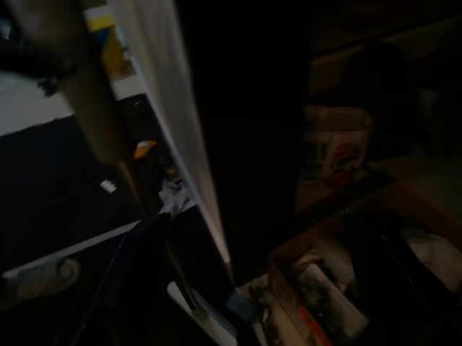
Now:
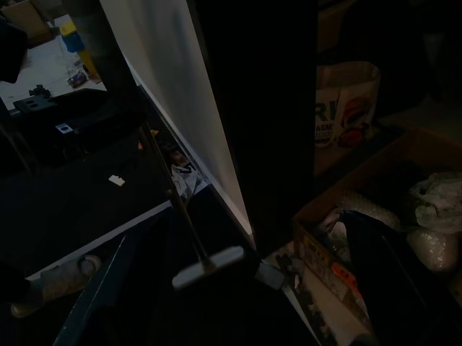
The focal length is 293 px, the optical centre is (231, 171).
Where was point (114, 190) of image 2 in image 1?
[103, 197]
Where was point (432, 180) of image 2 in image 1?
[406, 236]
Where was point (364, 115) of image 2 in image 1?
[353, 160]
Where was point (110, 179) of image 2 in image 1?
[101, 184]
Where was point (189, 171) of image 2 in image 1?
[179, 188]
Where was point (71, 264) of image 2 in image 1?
[50, 266]
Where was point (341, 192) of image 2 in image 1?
[319, 233]
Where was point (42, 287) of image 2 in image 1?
[18, 285]
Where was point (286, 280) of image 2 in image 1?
[256, 312]
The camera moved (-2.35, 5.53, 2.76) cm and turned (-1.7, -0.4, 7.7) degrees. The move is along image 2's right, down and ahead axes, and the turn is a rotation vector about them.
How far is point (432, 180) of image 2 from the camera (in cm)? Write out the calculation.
Same point in image 1: (406, 236)
Lens distortion: small
Without the rotation = (406, 236) rotated by (1.7, 0.4, -7.7) degrees = (414, 203)
Disparity in y = 203 − 180 = 23 px
Pixels from centre = 203 − 171 = 32 px
Depth = (focal length × move down − pixels from centre × move ahead) / disparity = (293 × 5.53 − 32 × 2.76) / 23 = (1620.29 − 88.32) / 23 = 1531.97 / 23 = 66.6 cm
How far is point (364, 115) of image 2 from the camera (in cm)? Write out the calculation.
Same point in image 1: (353, 160)
Lens distortion: small
Without the rotation = (353, 160) rotated by (1.7, 0.4, -7.7) degrees = (353, 135)
Disparity in y = 135 − 115 = 20 px
Pixels from centre = 135 − 171 = -36 px
Depth = (focal length × move down − pixels from centre × move ahead) / disparity = (293 × 5.53 − (-36) × 2.76) / 20 = (1620.29 − (-99.36)) / 20 = 1719.65 / 20 = 86.0 cm
